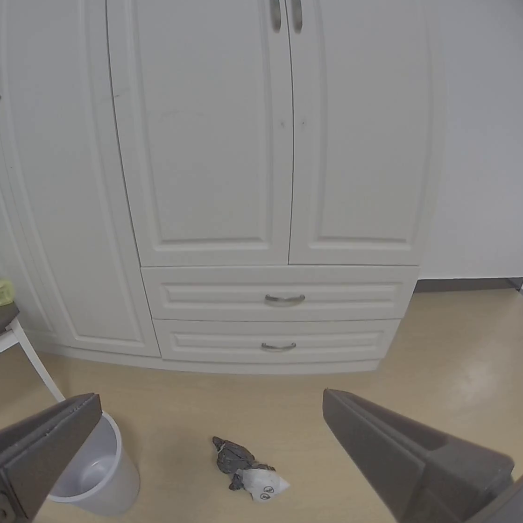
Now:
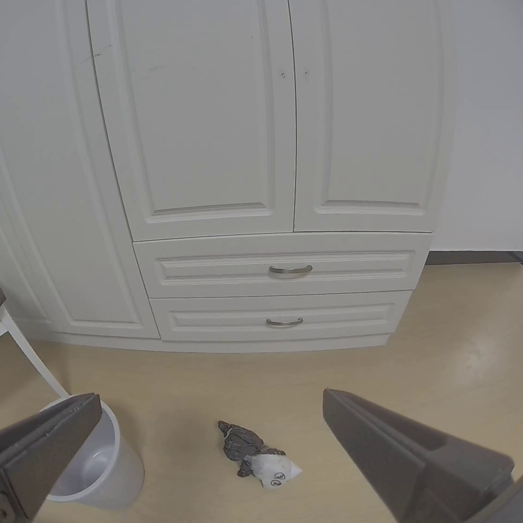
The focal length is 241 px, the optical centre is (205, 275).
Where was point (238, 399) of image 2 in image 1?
[233, 417]
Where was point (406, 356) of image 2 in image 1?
[396, 380]
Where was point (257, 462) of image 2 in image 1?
[248, 476]
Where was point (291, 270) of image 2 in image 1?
[286, 299]
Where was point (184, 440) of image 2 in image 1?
[180, 453]
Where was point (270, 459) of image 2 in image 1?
[260, 474]
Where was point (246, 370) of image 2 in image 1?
[241, 390]
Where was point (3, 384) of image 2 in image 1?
[6, 392]
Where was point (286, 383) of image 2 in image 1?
[278, 403]
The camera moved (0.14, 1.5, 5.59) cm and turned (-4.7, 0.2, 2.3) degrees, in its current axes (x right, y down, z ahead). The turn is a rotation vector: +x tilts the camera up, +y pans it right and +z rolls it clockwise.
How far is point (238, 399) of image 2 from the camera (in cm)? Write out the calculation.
Same point in image 1: (233, 417)
Lens distortion: too large to triangulate
Depth by eye: about 66.9 cm
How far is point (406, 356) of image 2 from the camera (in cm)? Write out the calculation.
Same point in image 1: (396, 380)
Lens distortion: too large to triangulate
Depth by eye: about 67.9 cm
